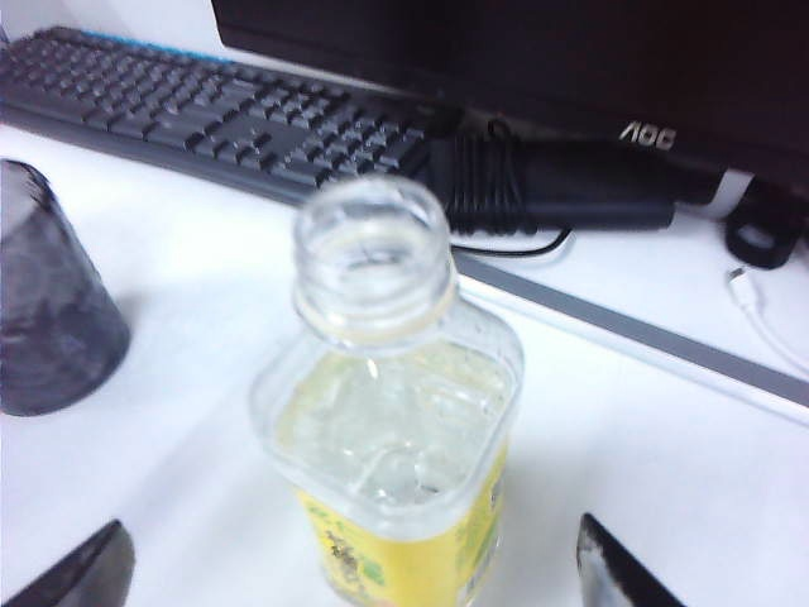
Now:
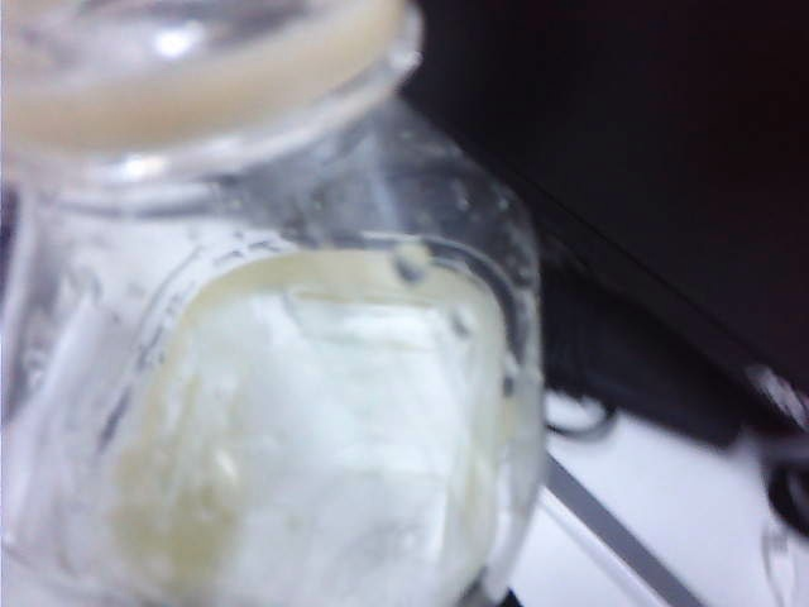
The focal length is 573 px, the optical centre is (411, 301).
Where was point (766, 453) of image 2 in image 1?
[716, 219]
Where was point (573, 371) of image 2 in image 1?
[513, 207]
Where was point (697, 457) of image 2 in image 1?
[653, 244]
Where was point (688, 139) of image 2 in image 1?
out of view
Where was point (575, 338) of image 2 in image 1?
[508, 182]
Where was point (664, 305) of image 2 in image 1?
[540, 112]
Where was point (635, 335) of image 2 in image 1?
[560, 164]
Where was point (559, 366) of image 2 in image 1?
[500, 208]
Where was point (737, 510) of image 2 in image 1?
[700, 271]
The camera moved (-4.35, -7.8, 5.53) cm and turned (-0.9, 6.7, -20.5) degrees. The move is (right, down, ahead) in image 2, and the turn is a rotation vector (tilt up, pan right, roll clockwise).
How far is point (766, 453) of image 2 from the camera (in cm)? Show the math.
In image 1: (716, 219)
Lens distortion: small
Without the rotation = (716, 219) rotated by (0.9, -6.7, 20.5) degrees = (646, 309)
Disparity in y = 309 − 453 = -144 px
Pixels from centre = 309 − 301 = 8 px
Depth = (focal length × move down − pixels from centre × move ahead) ÷ disparity = (573 × (-7.8) − 8 × 5.53) ÷ (-144) = (-4469.4 − 44.24) ÷ (-144) = -4513.64 ÷ (-144) = 31.3 cm
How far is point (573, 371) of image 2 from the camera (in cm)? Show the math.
In image 1: (513, 207)
Lens distortion: small
Without the rotation = (513, 207) rotated by (0.9, -6.7, 20.5) degrees = (474, 229)
Disparity in y = 229 − 371 = -142 px
Pixels from centre = 229 − 301 = -72 px
Depth = (focal length × move down − pixels from centre × move ahead) ÷ disparity = (573 × (-7.8) − (-72) × 5.53) ÷ (-142) = (-4469.4 − (-398.16)) ÷ (-142) = -4071.24 ÷ (-142) = 28.7 cm
